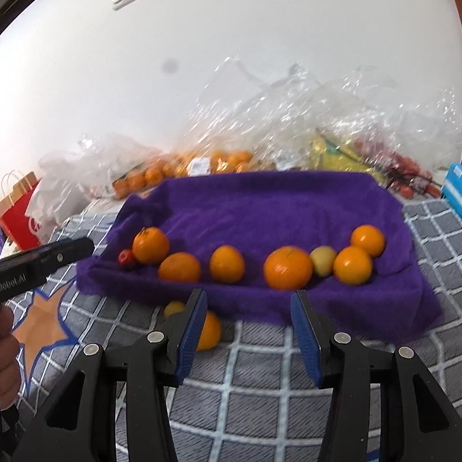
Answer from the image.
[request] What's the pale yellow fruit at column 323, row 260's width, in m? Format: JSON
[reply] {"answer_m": 0.022}
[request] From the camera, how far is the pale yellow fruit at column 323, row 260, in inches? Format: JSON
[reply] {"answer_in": 7.5}
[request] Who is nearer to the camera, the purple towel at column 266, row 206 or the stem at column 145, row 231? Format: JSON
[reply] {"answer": "stem"}
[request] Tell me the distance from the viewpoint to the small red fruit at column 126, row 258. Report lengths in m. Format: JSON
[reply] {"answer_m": 0.231}
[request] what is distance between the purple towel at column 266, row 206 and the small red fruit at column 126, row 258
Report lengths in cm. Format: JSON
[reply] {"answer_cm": 19.3}
